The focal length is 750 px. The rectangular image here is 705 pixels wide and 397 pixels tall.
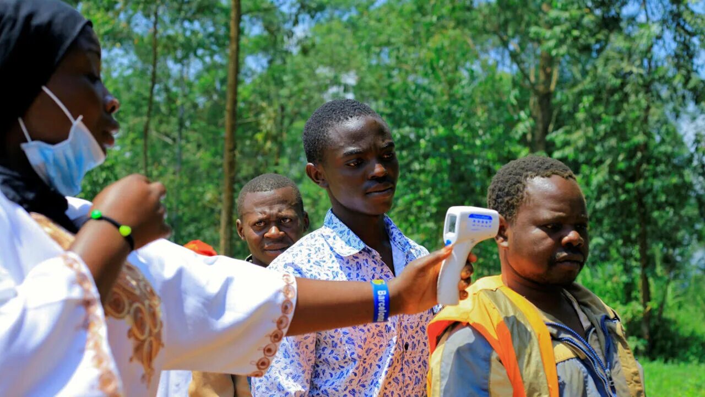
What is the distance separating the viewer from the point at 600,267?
1409cm

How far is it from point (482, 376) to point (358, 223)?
2.99ft

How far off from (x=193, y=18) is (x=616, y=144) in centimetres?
1129

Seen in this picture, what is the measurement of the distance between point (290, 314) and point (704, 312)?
1593cm

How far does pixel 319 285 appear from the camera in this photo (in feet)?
6.79

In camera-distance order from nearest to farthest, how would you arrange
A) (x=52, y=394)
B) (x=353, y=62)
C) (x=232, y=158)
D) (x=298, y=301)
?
(x=52, y=394), (x=298, y=301), (x=232, y=158), (x=353, y=62)

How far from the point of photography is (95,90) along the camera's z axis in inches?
67.3

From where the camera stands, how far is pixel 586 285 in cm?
1373

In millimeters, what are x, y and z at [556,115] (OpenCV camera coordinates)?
(4827, -1966, 17812)

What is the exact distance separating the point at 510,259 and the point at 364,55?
66.2ft

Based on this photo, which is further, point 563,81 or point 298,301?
point 563,81

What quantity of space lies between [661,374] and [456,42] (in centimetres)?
1003

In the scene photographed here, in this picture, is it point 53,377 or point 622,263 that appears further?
point 622,263

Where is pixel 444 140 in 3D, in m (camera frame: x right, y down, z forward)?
(1.58, -0.99, 12.91)

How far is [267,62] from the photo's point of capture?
25688 mm

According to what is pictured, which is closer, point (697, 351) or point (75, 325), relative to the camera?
point (75, 325)

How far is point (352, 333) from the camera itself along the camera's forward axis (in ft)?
9.40

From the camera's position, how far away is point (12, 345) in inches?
52.0

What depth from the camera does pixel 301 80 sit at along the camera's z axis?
2573cm

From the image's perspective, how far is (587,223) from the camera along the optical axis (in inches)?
117

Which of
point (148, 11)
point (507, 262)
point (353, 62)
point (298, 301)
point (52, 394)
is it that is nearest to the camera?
point (52, 394)

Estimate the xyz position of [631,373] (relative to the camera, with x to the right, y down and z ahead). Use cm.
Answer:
(103, 65, 278)

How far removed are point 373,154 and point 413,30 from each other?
698 inches
